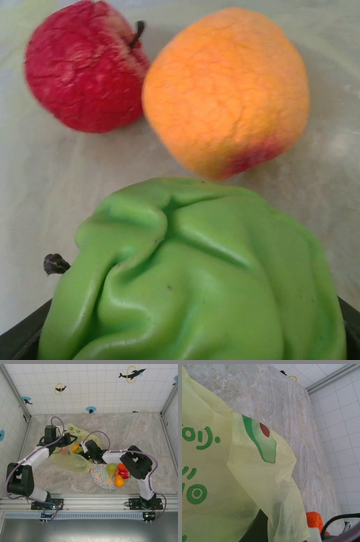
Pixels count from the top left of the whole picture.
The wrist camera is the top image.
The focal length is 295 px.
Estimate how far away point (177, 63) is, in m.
0.11
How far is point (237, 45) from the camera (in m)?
0.10
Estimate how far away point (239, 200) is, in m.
0.08
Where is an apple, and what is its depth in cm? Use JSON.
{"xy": [84, 67], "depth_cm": 13.3}
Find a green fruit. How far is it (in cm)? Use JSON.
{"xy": [193, 278], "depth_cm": 6.4}
